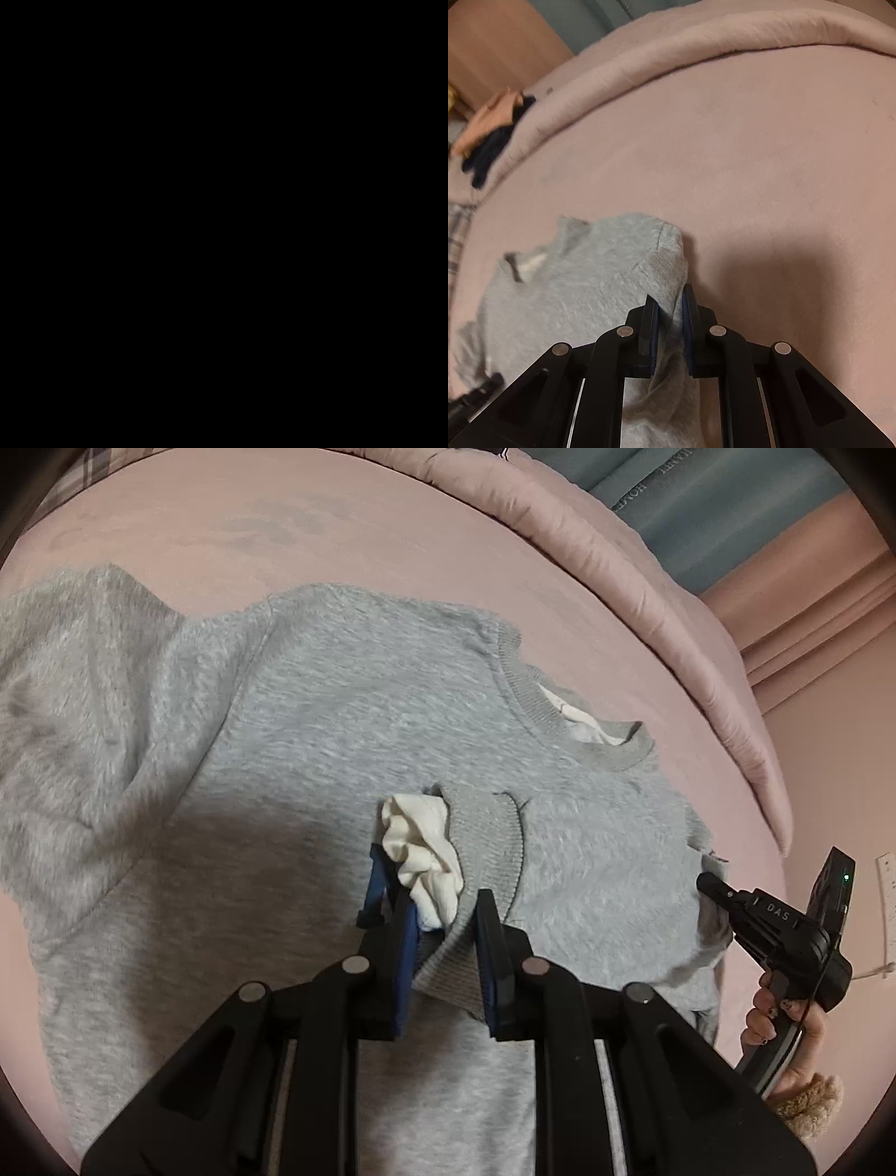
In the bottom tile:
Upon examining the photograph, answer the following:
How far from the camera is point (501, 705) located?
0.610 feet

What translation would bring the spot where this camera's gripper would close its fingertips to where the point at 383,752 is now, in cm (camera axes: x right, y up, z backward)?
(-2.7, 6.1, -1.0)

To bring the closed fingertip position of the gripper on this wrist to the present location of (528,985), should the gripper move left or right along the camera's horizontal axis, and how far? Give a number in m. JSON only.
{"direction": "right", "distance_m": 0.018}

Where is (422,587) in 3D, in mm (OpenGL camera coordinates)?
(-19, 158, -201)

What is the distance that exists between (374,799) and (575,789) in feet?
0.390

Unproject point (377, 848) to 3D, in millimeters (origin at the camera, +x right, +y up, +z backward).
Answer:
(-27, -12, -125)

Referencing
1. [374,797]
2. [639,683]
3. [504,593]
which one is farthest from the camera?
[639,683]

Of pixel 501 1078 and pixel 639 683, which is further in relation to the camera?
pixel 639 683

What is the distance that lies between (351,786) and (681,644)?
20.49 inches

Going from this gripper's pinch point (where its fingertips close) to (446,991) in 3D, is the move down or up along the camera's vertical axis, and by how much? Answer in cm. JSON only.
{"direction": "down", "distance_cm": 2.5}

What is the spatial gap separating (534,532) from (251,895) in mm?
503

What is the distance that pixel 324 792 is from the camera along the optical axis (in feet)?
0.402

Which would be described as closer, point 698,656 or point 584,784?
point 584,784

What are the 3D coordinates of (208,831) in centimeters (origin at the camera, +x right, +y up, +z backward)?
(-8.2, -0.6, -9.6)

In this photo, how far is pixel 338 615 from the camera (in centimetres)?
14.9

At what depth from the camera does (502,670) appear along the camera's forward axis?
0.190m

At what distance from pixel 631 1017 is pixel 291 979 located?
0.097 m

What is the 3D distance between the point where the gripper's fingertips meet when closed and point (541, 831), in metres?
0.049

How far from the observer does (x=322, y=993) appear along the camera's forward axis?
6.4 cm

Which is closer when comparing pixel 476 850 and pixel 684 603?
pixel 476 850

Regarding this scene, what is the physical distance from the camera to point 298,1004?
0.066 m

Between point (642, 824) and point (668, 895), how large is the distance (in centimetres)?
5.8

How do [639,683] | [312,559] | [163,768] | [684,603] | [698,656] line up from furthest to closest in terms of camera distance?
[684,603] → [698,656] → [639,683] → [312,559] → [163,768]

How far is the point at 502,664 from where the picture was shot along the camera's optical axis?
0.190 m

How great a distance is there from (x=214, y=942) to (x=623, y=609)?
546 millimetres

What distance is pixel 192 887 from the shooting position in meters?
0.088

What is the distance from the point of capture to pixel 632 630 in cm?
40.2
